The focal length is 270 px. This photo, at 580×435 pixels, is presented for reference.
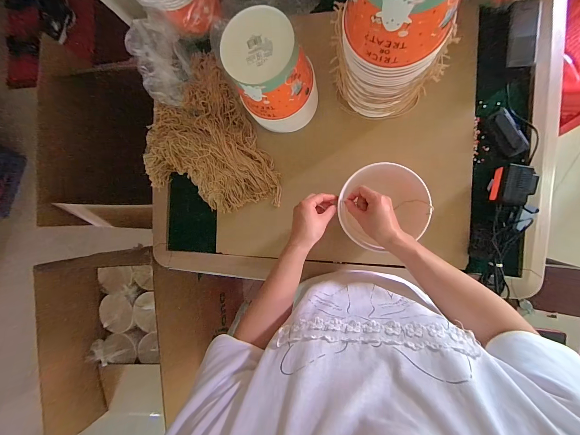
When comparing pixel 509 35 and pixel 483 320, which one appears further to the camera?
pixel 509 35

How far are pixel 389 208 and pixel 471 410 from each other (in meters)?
0.297

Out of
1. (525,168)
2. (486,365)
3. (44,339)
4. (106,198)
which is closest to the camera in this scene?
(486,365)

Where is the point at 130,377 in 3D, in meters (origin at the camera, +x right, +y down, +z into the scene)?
(-0.718, 0.721, 1.208)

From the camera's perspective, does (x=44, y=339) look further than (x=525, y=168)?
Yes

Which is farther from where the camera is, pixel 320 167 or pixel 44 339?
pixel 44 339

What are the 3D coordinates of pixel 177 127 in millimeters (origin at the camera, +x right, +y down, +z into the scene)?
(-280, -225, 666)

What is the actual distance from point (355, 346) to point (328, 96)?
1.808ft

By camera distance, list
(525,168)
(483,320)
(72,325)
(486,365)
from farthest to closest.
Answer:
1. (72,325)
2. (525,168)
3. (483,320)
4. (486,365)

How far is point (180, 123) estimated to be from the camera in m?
0.669

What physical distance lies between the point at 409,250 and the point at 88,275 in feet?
4.317

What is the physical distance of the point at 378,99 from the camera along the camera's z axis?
0.520 meters

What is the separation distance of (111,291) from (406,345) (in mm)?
1208

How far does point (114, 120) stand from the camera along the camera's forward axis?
1358mm

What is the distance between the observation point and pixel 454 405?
0.773 feet

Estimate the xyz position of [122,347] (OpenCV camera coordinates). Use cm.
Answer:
(-69.9, 54.4, 112.0)

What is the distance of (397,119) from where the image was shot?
0.613 meters

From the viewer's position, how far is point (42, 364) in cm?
98.9

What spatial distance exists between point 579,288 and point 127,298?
1634 mm

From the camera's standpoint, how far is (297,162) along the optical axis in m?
0.671

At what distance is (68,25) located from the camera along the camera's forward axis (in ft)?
5.240

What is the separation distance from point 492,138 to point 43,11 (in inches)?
91.63

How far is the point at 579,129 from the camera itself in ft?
3.915
